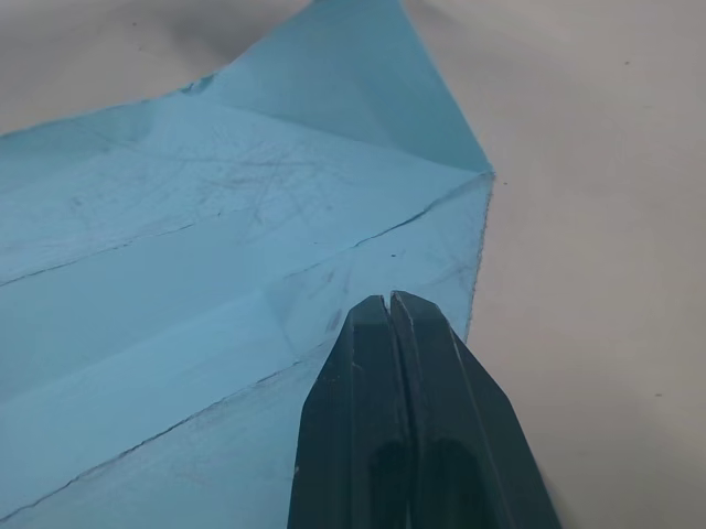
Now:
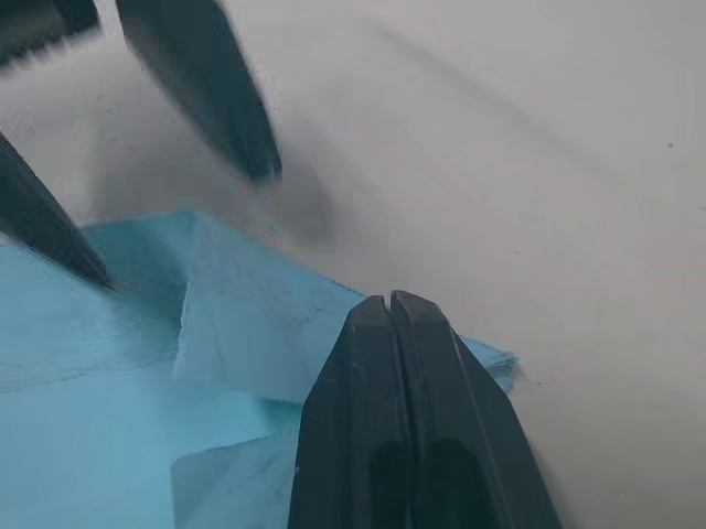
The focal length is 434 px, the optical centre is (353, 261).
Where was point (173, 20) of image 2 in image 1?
out of view
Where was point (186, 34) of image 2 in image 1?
out of view
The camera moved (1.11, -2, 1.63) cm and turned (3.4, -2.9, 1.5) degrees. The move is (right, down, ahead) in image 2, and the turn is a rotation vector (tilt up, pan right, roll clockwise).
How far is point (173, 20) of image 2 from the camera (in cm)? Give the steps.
Same point in image 1: out of view, so can't triangulate
Estimated depth ≈ 8.8 cm
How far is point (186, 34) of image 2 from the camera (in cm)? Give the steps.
Same point in image 1: out of view, so can't triangulate
Estimated depth ≈ 8.9 cm
